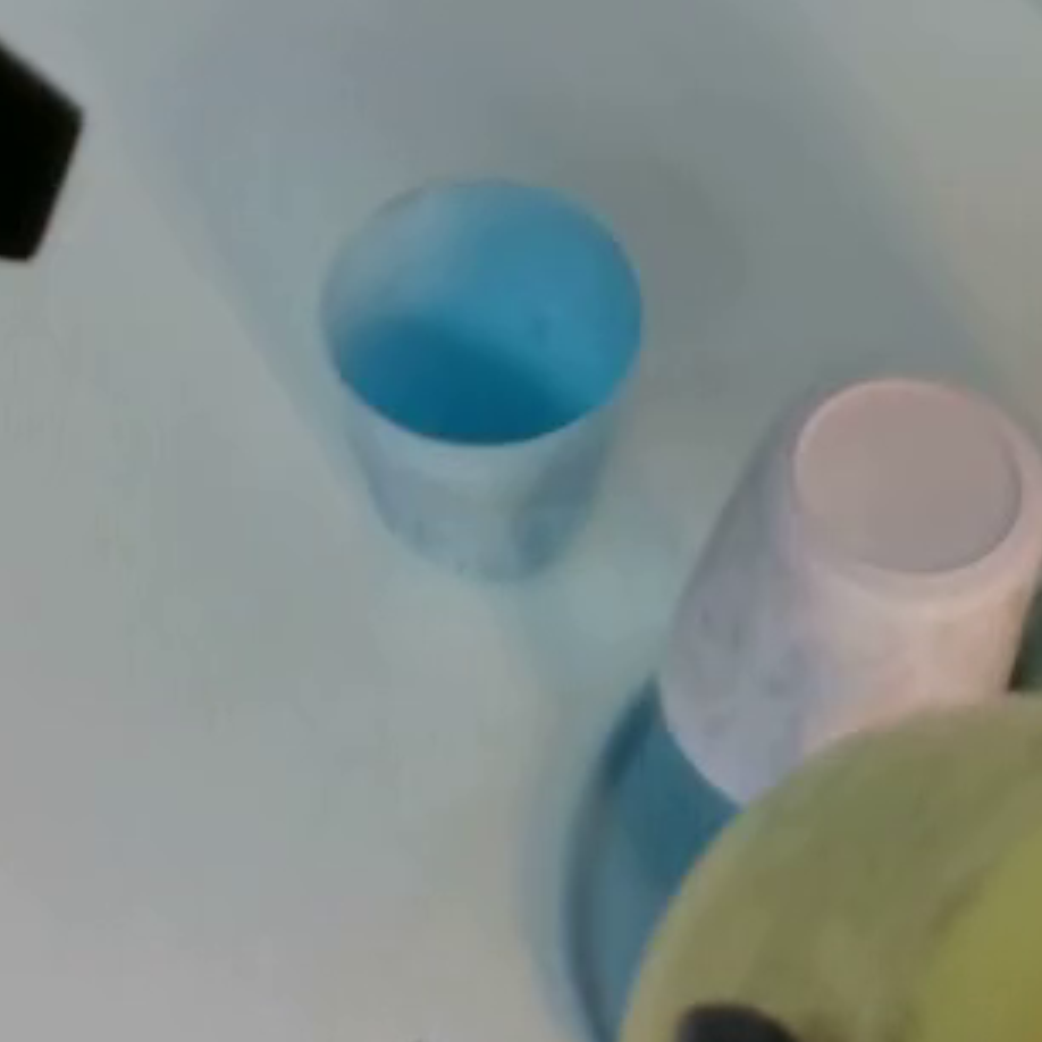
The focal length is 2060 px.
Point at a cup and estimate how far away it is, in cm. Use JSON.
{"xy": [481, 314], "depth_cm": 53.9}
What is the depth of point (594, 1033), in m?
0.503
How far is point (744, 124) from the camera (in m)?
0.642
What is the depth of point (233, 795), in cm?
53.0
